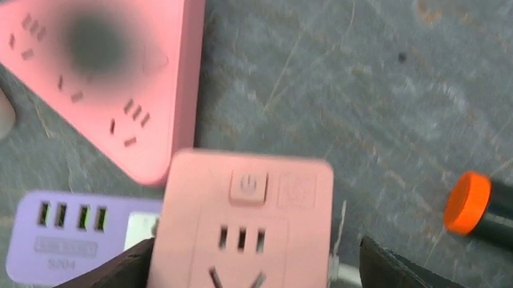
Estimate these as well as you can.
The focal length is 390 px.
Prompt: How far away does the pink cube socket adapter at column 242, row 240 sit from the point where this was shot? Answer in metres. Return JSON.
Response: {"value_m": 0.129}

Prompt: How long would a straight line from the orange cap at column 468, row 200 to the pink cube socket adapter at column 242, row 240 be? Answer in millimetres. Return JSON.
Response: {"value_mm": 124}

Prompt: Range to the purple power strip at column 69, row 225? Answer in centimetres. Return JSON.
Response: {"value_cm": 19.6}

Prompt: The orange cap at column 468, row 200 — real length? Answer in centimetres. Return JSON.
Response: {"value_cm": 3.1}

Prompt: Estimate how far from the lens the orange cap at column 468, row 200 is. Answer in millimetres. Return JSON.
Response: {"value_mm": 189}

